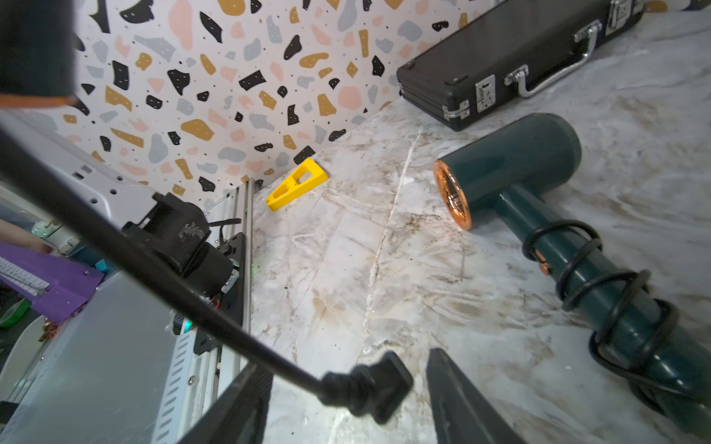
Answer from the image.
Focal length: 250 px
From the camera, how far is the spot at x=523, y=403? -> around 17.0 cm
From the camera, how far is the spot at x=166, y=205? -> around 30.9 cm
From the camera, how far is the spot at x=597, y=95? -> around 31.0 cm
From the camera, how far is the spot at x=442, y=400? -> around 8.2 cm
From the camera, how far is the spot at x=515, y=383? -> around 17.8 cm
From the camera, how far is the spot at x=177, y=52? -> around 48.6 cm
